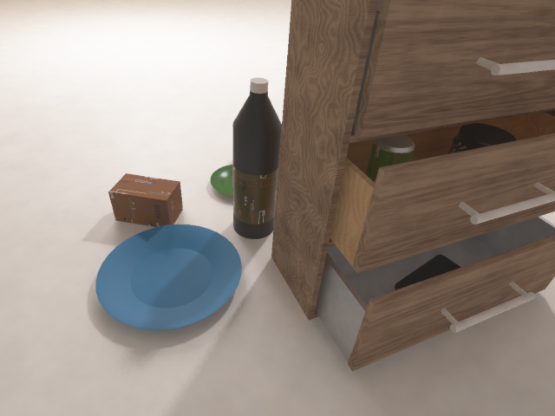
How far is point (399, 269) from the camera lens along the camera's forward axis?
704 mm

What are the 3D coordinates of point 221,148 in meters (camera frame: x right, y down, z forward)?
(-0.159, -0.169, 1.054)

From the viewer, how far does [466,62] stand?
40.5 cm

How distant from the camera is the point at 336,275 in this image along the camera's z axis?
0.523m

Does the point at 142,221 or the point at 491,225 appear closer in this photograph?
the point at 491,225

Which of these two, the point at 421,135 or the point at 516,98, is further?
the point at 421,135

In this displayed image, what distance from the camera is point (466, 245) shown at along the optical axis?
2.531ft

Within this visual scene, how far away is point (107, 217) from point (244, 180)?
32.5 centimetres

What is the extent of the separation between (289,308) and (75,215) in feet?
1.635

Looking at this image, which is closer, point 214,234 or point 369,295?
point 369,295

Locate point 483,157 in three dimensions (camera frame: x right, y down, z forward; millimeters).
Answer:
(240, -59, 432)

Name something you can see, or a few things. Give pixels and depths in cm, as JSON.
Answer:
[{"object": "plate", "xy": [168, 276], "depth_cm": 66.2}, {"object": "bottle", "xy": [256, 163], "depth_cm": 65.2}, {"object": "box", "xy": [146, 200], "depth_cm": 73.0}]

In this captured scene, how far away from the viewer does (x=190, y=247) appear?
72.3 cm

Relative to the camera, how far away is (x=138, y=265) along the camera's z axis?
0.678 metres

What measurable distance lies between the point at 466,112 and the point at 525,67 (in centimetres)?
7.5

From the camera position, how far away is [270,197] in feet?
2.339

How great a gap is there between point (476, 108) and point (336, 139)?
0.186 m

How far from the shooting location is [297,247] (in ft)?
1.944
